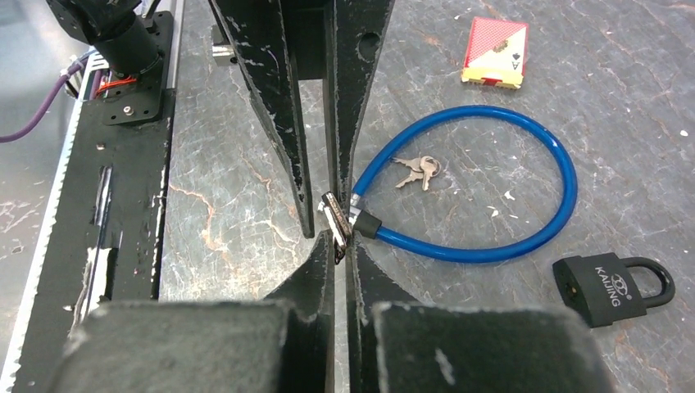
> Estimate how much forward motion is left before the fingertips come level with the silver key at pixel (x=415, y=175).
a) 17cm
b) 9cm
a
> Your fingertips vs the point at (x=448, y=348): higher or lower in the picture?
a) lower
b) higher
b
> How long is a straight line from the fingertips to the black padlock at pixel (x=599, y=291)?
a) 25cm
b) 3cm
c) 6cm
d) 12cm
a
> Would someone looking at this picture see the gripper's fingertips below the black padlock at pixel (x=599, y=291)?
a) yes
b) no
b
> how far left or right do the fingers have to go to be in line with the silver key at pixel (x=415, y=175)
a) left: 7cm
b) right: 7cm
b
